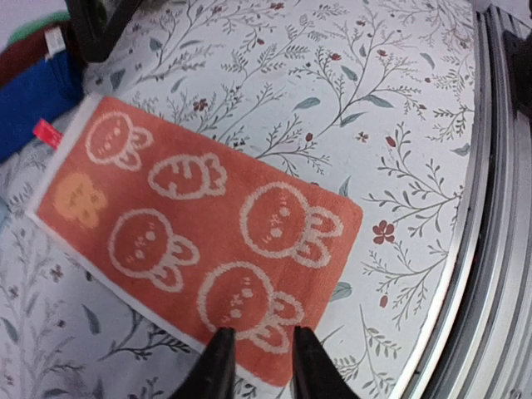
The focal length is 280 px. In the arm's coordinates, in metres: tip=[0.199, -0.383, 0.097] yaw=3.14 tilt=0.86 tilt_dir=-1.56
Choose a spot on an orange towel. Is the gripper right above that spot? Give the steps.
Orange towel: at (208, 238)
Going straight down, the gripper lands at: (267, 328)
Error right in the picture: about -0.038 m
Error up in the picture: about 0.057 m
Picture right, in the arm's axes = (cos(yaw), sin(yaw)) = (cos(3.14), sin(3.14)) = (-1.000, 0.002)
Picture up, in the arm's axes = (-sin(yaw), cos(yaw)) = (-0.002, -1.000)
Move = error right * picture right + error up * picture up = -0.038 * (-1.000, 0.002) + 0.057 * (-0.002, -1.000) = (0.038, -0.057) m
Target = tip + move = (0.199, -0.383) + (0.038, -0.057) = (0.237, -0.440) m
Distance to move = sqrt(0.038^2 + (-0.057)^2) = 0.069 m
Lined up (within 0.02 m)? 0.069 >= 0.02, so no
